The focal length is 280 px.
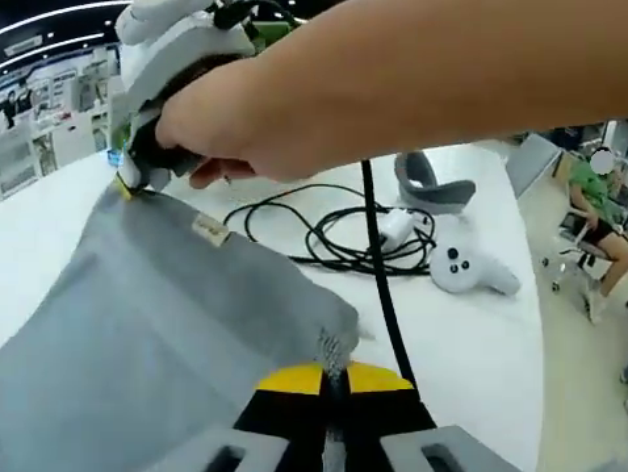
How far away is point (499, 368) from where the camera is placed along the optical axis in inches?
8.64

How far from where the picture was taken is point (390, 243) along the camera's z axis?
0.369 metres

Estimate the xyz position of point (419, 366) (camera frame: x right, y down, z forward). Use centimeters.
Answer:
(9.7, 12.4, 23.1)

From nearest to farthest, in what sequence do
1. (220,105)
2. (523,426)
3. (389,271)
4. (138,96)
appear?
1. (220,105)
2. (138,96)
3. (523,426)
4. (389,271)

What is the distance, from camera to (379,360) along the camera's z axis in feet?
0.777

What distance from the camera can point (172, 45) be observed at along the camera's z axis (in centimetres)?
11.3

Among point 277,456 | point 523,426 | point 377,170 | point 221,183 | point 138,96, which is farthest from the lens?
point 377,170

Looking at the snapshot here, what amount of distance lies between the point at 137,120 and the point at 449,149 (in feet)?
3.840

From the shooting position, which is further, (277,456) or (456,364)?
(456,364)

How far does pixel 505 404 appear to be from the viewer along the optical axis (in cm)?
18.4

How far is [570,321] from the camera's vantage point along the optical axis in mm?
1307

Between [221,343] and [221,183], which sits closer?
[221,343]

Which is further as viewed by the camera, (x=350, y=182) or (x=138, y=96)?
(x=350, y=182)

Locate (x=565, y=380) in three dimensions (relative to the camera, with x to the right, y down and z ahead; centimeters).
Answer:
(143.2, 86.3, 95.2)

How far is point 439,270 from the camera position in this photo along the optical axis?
0.323 metres

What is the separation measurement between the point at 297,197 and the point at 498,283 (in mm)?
358

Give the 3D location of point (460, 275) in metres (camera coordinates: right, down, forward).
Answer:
(0.178, 0.049, 0.307)

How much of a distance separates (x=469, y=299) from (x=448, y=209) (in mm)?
203

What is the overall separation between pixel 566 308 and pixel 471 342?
212.4cm

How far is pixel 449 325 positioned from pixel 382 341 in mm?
85

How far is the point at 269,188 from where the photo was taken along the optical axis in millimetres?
524

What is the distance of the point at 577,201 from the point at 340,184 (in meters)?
2.139

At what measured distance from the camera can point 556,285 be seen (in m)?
1.564
